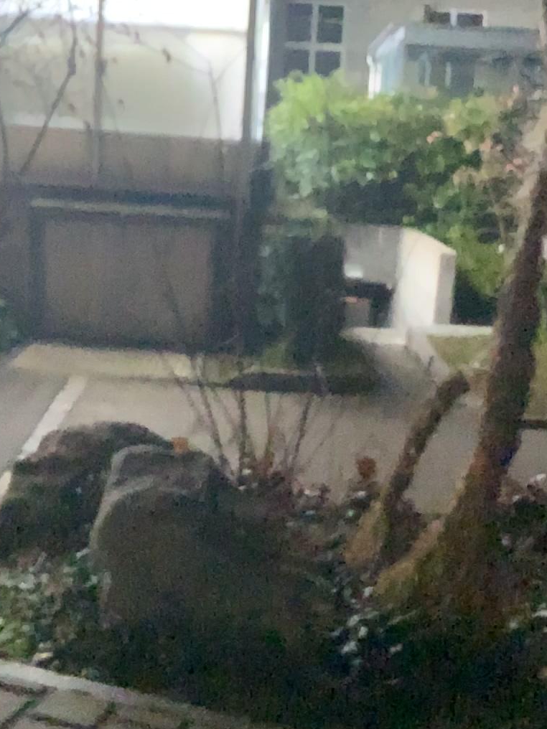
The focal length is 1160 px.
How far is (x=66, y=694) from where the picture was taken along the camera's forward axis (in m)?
3.04

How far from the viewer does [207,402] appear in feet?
14.5

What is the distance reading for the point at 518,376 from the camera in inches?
129

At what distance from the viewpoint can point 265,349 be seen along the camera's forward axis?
4551 mm

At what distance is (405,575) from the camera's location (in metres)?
3.42

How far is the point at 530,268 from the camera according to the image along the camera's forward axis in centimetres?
319

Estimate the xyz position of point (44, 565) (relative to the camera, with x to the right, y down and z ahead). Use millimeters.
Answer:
(-755, 662, 3834)

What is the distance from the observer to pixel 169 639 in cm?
330

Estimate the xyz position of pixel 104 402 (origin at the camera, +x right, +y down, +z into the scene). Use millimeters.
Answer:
(-675, 155, 4610)

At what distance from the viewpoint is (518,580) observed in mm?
3956

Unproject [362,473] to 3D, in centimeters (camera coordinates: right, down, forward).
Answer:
(32, 39, 414)

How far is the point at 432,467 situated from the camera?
13.2 ft
